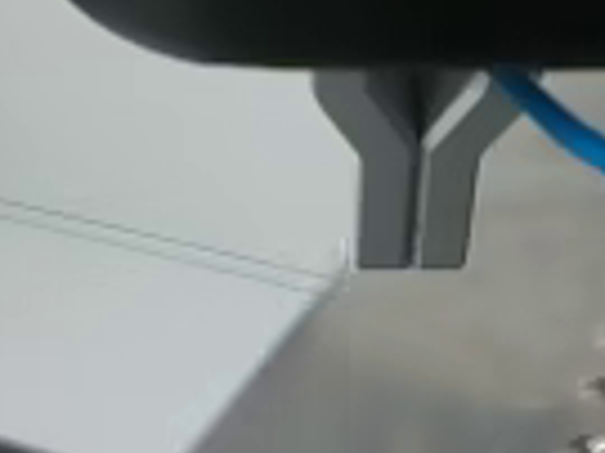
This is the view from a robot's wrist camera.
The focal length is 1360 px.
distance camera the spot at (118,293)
1551 millimetres.
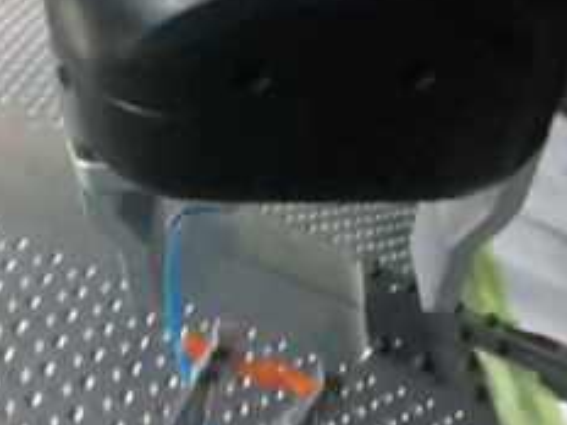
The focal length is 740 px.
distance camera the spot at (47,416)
322 millimetres.
